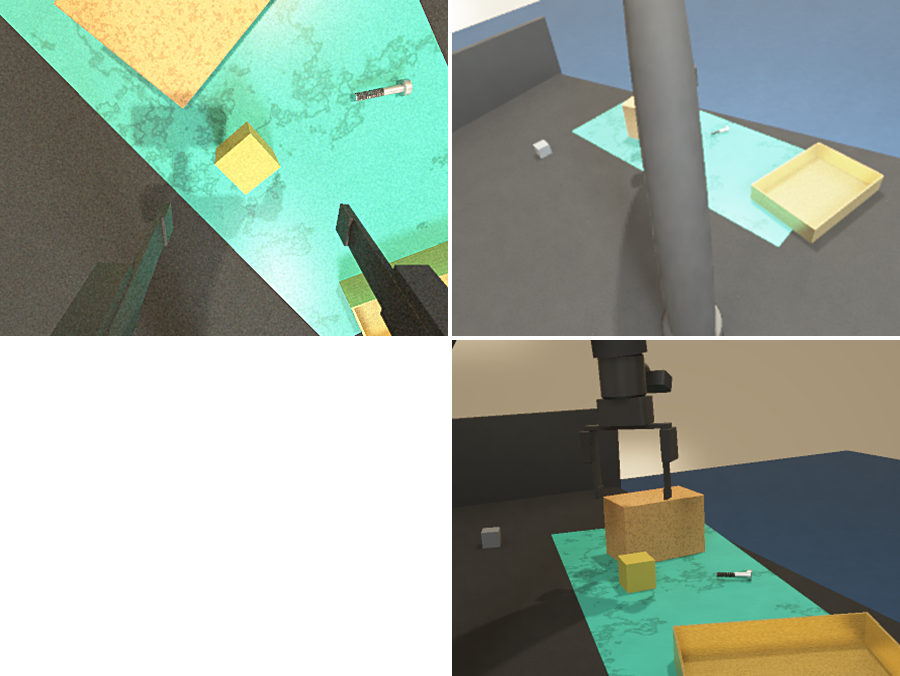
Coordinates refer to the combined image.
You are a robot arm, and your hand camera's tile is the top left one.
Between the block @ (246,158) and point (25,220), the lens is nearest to the block @ (246,158).
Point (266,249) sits 320 millimetres from the camera.
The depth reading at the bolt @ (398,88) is 232 millimetres.
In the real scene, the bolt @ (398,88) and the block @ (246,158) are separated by 149 millimetres, point to point.
